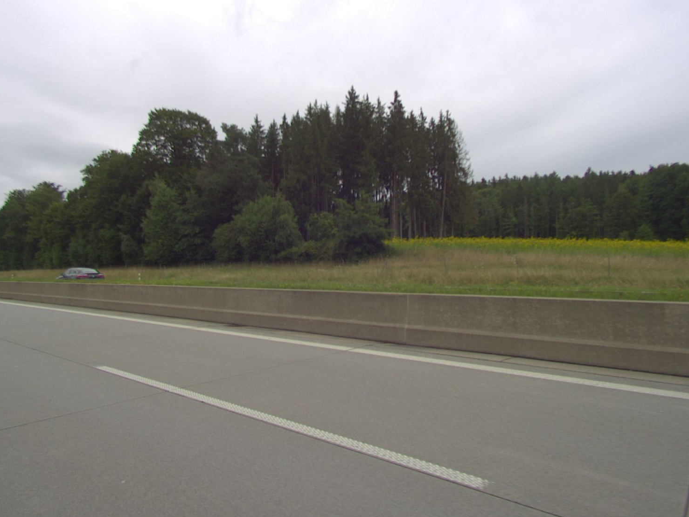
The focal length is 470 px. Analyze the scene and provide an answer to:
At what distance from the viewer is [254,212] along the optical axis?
202 feet

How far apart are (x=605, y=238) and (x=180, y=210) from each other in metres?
55.9

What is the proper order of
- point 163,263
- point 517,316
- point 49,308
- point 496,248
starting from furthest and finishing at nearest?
point 163,263, point 496,248, point 49,308, point 517,316

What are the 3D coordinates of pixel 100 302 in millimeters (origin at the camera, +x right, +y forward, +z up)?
(-9695, 17787, -1694)

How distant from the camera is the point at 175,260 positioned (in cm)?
7107

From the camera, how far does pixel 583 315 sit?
7454 mm

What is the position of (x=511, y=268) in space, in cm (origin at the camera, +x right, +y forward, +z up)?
(1293, 3741, -76)

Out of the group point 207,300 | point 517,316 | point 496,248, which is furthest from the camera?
point 496,248

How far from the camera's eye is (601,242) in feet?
166

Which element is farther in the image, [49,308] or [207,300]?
[49,308]

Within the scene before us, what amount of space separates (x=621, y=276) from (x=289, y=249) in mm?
39364

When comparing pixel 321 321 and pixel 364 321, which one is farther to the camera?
pixel 321 321

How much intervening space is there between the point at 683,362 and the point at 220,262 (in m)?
63.7

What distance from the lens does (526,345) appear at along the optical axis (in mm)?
7873

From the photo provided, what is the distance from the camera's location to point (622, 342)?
7087 millimetres

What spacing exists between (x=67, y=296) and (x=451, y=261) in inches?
1354

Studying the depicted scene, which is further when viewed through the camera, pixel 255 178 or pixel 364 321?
pixel 255 178

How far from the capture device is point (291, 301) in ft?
37.0

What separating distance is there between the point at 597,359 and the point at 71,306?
1992 centimetres

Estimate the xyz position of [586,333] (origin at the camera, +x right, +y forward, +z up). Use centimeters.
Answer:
(366, 740, -111)

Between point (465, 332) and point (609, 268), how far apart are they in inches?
1176

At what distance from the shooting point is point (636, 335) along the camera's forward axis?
6.99 m

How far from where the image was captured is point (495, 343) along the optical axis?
8.15 meters
